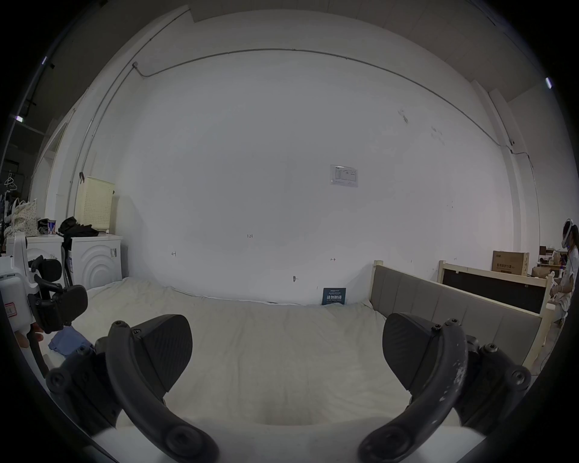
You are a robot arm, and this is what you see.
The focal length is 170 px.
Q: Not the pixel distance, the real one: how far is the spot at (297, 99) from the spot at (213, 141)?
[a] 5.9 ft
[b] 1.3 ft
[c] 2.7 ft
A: c
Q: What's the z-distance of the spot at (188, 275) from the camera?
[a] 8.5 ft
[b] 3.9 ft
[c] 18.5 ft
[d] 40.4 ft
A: b
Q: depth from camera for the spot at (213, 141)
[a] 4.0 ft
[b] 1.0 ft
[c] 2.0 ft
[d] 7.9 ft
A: a
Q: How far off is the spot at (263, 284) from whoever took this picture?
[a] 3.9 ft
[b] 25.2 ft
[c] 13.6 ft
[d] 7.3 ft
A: a
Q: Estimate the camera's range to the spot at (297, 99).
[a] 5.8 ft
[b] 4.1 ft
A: b
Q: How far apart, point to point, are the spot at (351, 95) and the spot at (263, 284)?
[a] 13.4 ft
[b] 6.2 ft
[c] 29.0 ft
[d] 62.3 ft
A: b
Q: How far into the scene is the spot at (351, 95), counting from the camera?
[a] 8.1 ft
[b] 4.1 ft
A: b
